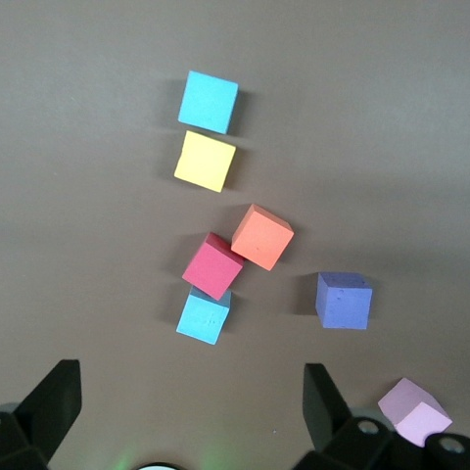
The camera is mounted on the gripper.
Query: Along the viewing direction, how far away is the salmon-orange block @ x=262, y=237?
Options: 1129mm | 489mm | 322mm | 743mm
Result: 489mm
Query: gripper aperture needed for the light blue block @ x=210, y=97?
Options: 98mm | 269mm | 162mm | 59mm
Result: 59mm
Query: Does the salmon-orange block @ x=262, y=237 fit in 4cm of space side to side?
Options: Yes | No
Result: No
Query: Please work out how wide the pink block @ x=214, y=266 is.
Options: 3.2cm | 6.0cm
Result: 6.0cm
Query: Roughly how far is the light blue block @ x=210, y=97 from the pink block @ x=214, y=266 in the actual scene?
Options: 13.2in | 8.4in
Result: 8.4in
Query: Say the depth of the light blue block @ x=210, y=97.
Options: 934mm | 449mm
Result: 449mm
